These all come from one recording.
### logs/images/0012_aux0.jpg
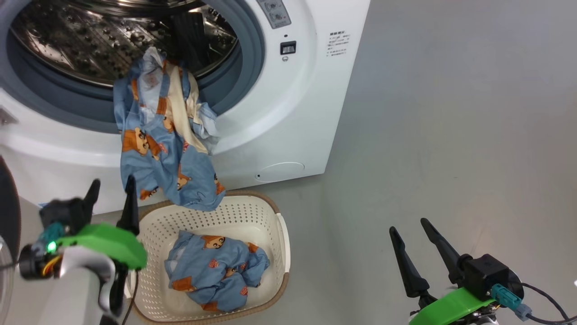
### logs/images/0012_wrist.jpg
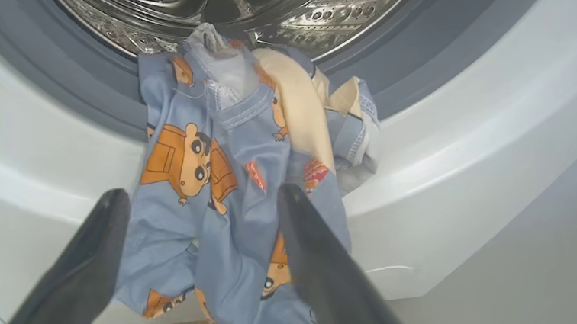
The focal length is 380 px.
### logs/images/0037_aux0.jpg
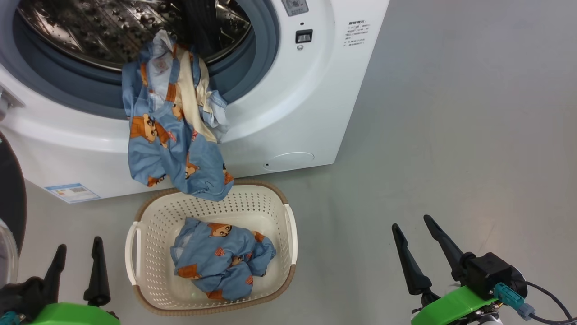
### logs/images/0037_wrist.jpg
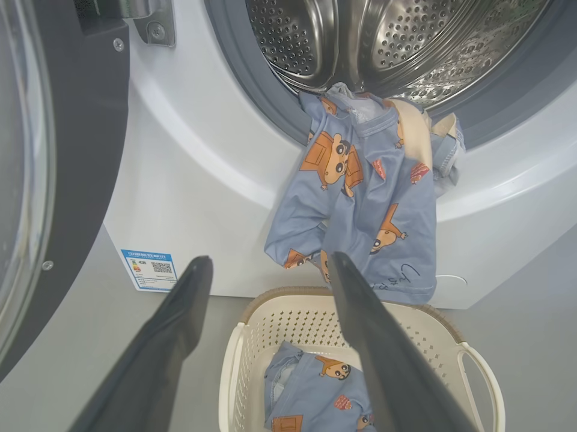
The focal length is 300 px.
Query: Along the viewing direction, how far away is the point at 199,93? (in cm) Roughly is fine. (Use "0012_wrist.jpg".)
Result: 24
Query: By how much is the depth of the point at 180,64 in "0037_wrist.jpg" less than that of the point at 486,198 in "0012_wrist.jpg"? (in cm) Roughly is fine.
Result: 14
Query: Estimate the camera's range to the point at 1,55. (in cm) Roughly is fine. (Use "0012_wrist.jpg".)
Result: 17
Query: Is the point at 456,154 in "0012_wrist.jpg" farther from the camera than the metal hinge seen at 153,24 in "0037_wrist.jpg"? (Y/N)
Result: Y
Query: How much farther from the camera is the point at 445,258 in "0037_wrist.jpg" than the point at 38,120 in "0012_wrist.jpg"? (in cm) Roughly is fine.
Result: 21
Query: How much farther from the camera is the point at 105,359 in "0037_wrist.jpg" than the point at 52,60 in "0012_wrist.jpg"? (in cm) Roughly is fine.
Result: 21
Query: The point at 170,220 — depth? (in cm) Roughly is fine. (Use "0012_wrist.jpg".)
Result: 25
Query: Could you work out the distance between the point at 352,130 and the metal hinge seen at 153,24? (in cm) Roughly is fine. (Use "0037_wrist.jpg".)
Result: 19
